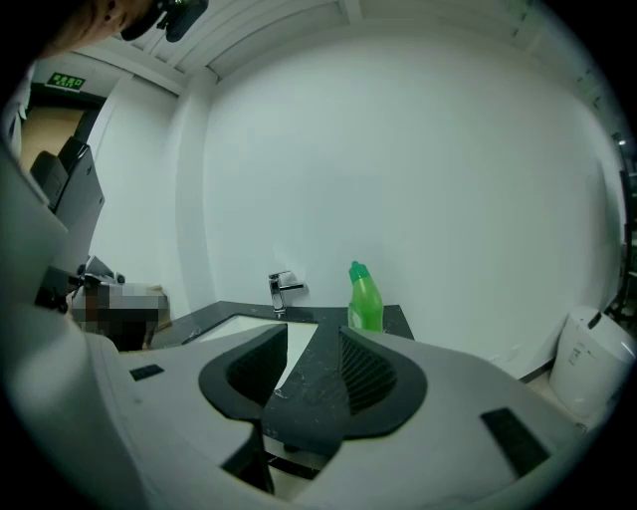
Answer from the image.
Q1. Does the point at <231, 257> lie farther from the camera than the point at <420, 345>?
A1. yes

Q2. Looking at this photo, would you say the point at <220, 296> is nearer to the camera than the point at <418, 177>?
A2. no

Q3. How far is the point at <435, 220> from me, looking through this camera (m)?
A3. approx. 0.466 metres

